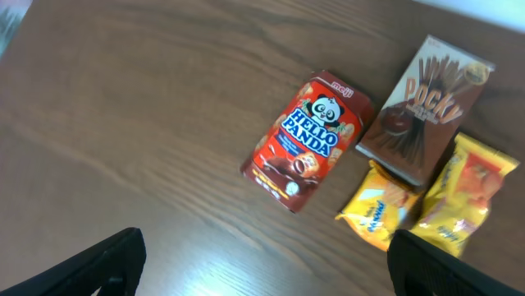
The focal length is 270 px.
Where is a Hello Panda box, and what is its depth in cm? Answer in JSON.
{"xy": [317, 126], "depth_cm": 27.4}
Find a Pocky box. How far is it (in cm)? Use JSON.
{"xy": [438, 89], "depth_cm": 28.0}
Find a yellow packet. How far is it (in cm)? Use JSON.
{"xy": [456, 202], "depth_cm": 25.9}
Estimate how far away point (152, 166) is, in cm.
32.8
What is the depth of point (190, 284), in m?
0.302
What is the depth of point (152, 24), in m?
0.361
